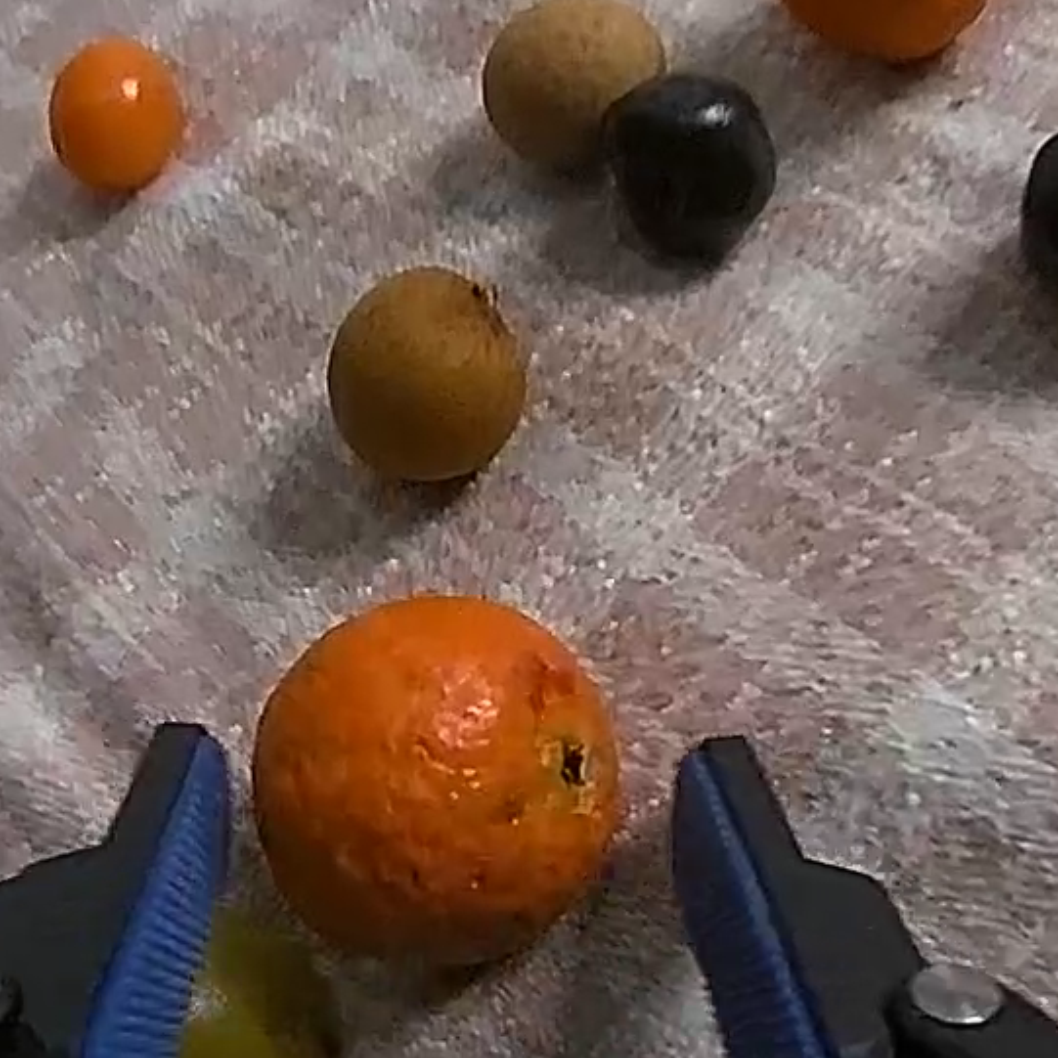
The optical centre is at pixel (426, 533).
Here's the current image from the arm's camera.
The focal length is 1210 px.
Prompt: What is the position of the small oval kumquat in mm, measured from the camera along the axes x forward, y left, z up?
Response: [203, 56, 60]

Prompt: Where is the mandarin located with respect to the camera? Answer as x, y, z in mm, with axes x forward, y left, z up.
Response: [109, 0, -29]

